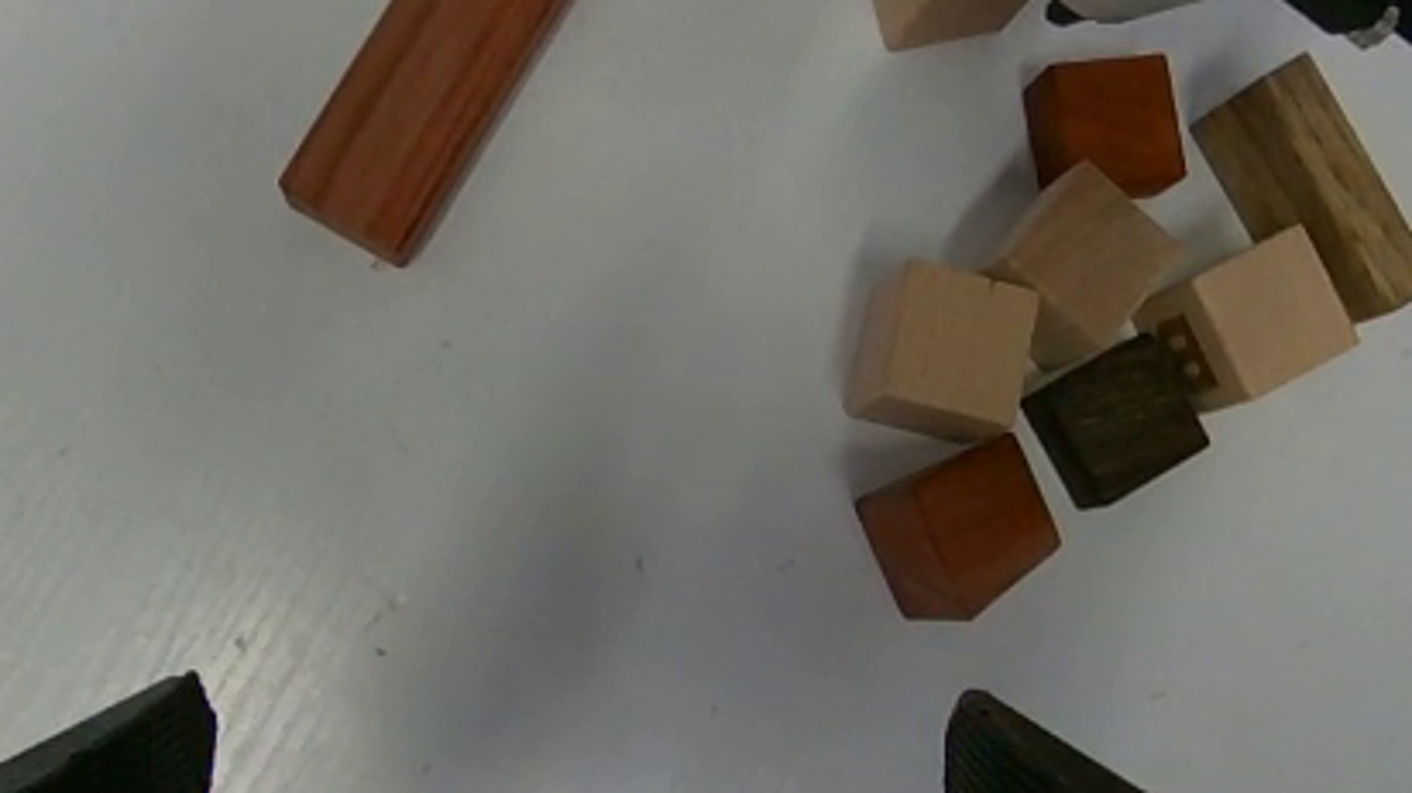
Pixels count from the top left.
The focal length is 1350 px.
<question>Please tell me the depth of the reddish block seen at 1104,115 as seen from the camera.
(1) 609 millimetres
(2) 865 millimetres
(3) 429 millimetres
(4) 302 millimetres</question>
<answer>(4)</answer>
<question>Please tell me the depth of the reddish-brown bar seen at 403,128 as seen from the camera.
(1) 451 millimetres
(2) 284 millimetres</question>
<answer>(2)</answer>
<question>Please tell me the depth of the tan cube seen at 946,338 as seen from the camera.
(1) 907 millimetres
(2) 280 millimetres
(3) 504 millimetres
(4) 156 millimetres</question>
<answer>(2)</answer>
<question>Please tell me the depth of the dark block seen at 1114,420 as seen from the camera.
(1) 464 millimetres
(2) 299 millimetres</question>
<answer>(2)</answer>
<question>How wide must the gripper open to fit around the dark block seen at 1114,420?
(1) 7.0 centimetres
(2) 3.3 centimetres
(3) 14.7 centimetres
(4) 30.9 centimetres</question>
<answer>(2)</answer>
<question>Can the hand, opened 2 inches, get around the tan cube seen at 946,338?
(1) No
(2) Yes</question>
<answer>(2)</answer>
